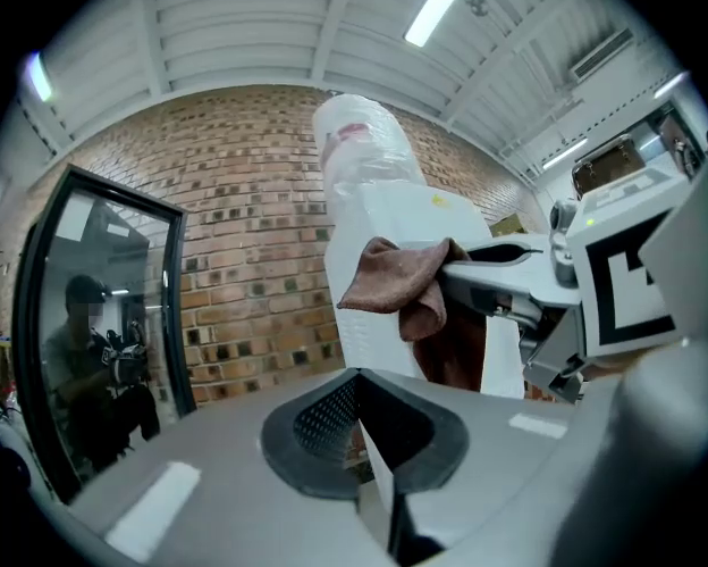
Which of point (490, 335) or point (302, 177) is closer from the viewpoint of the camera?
point (490, 335)

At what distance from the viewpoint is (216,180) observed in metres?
0.534

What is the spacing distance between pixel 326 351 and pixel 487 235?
1.779 feet

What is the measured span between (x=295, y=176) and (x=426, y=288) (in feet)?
2.528

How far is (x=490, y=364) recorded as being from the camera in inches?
9.87

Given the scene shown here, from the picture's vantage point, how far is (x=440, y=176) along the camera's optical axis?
40.94 inches

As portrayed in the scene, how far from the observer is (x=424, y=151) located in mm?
1075

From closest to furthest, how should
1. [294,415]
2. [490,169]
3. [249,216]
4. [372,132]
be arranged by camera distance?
[294,415] → [372,132] → [249,216] → [490,169]

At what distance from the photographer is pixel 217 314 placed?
1.478ft

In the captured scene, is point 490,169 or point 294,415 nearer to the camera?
point 294,415

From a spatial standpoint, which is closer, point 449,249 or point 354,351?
point 449,249

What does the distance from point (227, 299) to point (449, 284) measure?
59.0 centimetres

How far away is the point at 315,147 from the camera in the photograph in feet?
2.415

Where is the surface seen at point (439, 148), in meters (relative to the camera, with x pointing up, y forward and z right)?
(1.207, 1.199, 0.760)

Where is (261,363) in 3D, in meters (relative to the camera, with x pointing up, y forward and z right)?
(-0.245, 0.464, -0.285)

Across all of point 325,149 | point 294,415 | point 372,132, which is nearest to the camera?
point 294,415

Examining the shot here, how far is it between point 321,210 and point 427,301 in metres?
0.645

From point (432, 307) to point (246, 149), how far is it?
38.97 inches

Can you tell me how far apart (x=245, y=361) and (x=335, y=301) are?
350mm

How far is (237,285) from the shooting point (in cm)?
49.2

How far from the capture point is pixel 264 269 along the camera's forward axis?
1.750 feet

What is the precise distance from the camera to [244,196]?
0.562m

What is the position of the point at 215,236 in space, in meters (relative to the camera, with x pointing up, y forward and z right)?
(0.164, 0.496, -0.487)
